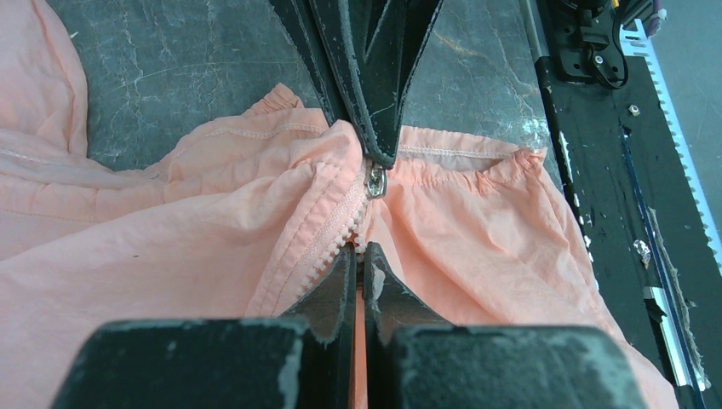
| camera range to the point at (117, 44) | 26.9 cm |
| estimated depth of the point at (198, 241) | 16.3 cm |
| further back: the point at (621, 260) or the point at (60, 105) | the point at (621, 260) |
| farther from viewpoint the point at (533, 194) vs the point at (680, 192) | the point at (680, 192) |
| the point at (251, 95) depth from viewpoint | 27.5 cm |
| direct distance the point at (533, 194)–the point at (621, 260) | 9.6 cm |
